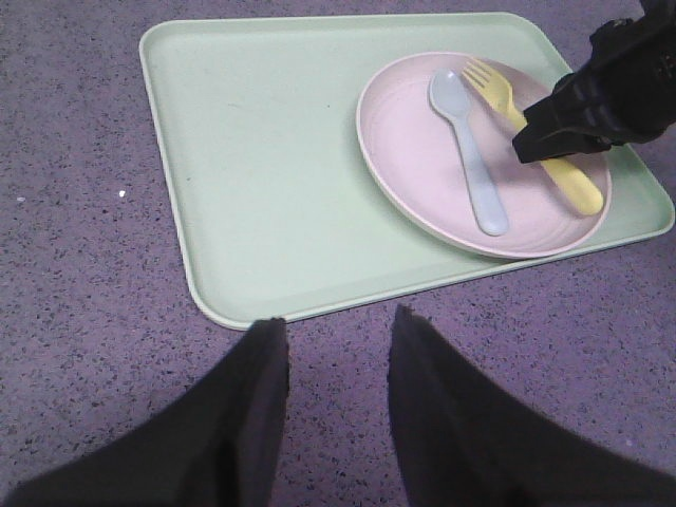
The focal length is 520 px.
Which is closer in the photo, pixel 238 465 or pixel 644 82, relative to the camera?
pixel 238 465

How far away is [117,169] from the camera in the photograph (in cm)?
34.6

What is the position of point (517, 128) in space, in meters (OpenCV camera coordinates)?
(0.139, -0.080, 0.407)

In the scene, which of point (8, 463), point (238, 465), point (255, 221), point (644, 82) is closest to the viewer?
point (238, 465)

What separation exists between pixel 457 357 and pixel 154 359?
23.0cm

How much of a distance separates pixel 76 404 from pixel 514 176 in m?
0.336

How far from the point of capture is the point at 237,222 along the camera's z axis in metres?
0.341

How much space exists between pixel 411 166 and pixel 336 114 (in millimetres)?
75

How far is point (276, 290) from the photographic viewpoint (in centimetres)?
32.0

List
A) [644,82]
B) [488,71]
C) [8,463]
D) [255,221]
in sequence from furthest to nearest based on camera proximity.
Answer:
[488,71] → [255,221] → [644,82] → [8,463]

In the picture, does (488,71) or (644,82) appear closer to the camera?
(644,82)

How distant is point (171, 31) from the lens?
1.367 feet

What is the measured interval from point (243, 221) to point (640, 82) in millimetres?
249

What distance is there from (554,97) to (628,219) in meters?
0.166

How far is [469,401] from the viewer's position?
0.079 metres

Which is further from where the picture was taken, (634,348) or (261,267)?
(634,348)

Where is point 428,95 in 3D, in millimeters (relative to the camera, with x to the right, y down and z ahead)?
(75, -113, 437)

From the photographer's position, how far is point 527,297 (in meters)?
0.359

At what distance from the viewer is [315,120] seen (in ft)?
1.335

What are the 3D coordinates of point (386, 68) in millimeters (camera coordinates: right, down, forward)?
(38, -130, 416)

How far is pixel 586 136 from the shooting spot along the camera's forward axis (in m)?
0.339

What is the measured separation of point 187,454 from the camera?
65 mm

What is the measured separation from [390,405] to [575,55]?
529 millimetres
